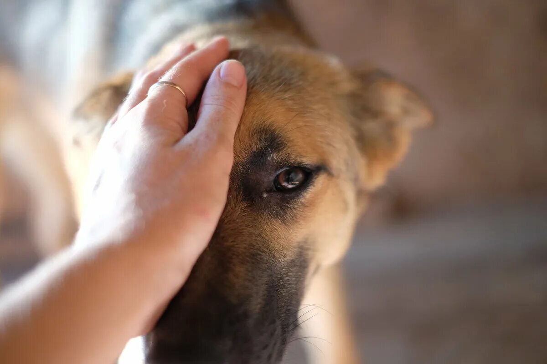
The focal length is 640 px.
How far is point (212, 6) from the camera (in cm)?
49.9
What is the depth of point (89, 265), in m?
0.29
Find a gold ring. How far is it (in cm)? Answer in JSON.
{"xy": [172, 85], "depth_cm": 34.7}
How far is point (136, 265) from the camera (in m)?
0.29
